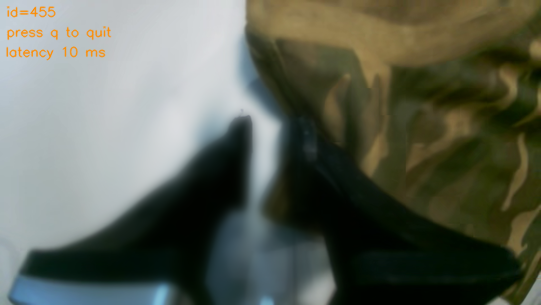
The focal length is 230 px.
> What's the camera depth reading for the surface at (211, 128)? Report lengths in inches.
6.1 inches
